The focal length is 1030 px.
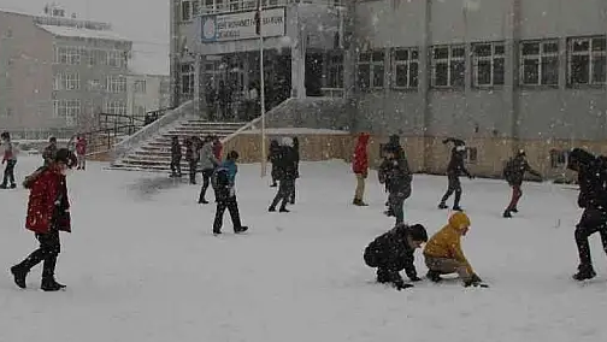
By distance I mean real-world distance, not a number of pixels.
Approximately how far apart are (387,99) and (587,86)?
8293 mm

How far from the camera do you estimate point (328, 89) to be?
40227 millimetres

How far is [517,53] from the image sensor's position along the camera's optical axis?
113 ft

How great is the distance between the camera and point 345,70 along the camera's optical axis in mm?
39968

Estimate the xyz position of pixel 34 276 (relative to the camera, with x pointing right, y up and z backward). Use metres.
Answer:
(-3.41, -1.34, -12.85)

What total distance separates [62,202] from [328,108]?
2774 centimetres

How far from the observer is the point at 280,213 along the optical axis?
22.5 metres

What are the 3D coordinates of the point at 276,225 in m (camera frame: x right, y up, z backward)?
(-0.53, -1.05, -19.83)

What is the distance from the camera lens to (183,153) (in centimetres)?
3756

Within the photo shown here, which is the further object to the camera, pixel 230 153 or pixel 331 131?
pixel 331 131

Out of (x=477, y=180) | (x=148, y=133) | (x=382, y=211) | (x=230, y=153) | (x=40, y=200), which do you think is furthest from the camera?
(x=148, y=133)

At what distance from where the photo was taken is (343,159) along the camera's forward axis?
127 ft

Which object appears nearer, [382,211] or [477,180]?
[382,211]

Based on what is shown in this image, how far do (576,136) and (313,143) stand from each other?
9460mm

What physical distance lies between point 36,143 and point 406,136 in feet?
137

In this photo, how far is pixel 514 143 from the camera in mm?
34189

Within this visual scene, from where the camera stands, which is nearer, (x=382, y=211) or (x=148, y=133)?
(x=382, y=211)

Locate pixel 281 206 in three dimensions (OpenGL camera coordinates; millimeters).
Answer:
(-505, -787, -22937)

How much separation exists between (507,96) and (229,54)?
13263mm

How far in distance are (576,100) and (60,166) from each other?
23.9 metres

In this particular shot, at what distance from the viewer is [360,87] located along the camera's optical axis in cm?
3975

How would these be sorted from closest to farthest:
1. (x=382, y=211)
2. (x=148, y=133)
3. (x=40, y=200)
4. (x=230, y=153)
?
(x=40, y=200)
(x=230, y=153)
(x=382, y=211)
(x=148, y=133)

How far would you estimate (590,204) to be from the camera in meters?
12.5
